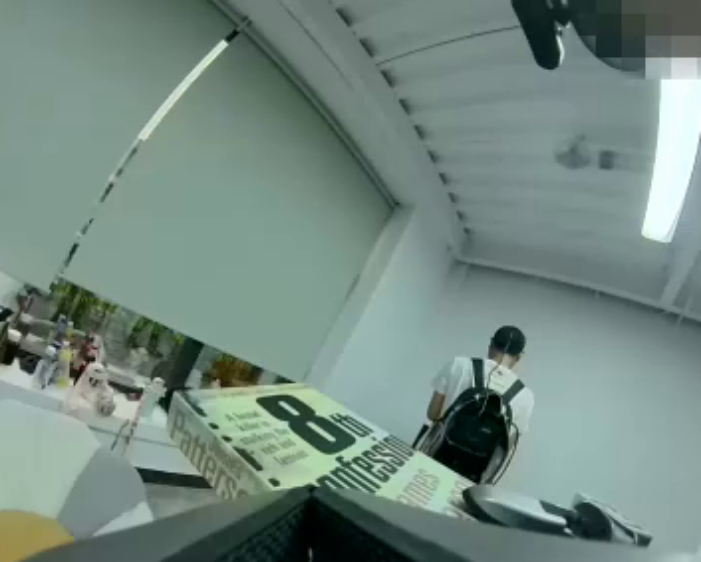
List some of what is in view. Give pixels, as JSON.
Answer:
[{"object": "dark backpack", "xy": [481, 414]}]

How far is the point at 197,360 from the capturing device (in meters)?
1.485

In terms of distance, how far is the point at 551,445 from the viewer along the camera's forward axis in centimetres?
222.5

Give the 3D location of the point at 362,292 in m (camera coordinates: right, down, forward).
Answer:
(0.091, 0.088, 2.296)

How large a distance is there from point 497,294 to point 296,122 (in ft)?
8.514

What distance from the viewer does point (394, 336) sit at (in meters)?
2.586

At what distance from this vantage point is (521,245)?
278.3 cm

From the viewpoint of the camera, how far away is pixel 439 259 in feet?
9.334

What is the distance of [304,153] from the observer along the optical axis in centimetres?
168.4

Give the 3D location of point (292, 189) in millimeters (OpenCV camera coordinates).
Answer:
(-314, -522, 1679)

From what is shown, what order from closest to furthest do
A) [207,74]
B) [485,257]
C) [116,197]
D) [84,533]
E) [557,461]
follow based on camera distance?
[84,533]
[116,197]
[207,74]
[557,461]
[485,257]

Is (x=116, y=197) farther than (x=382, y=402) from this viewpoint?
No

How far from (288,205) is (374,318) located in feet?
3.554

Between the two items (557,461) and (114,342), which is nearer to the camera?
(114,342)

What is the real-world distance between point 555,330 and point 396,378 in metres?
1.673

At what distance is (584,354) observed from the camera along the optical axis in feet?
8.221

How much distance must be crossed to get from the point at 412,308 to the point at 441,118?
154.1 cm

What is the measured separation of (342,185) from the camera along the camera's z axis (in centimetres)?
195.7
